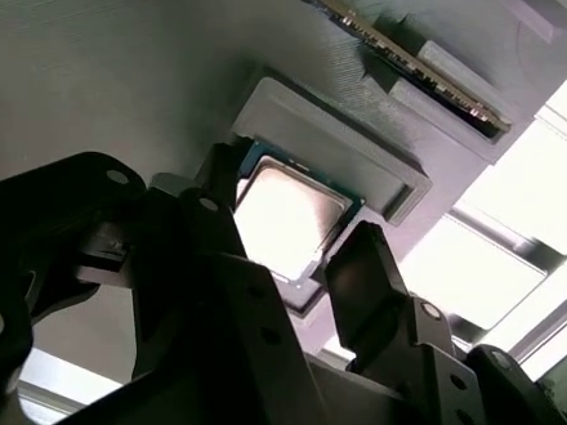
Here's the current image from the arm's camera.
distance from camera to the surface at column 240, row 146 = 14.8 centimeters
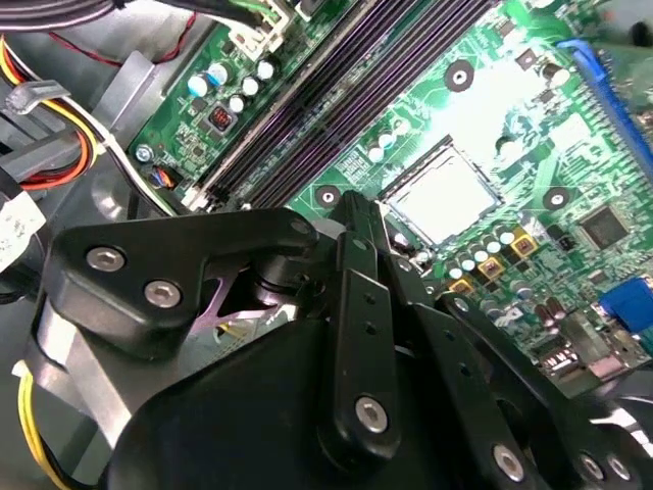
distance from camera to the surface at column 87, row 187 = 20.5 centimeters
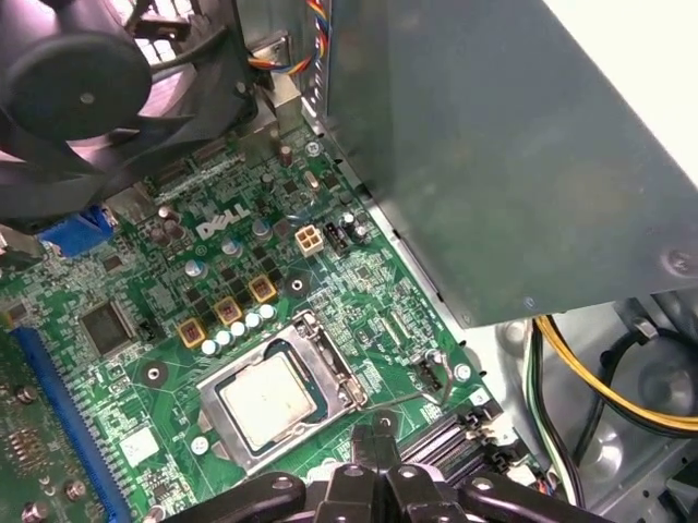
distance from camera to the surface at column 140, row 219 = 20.3 centimeters
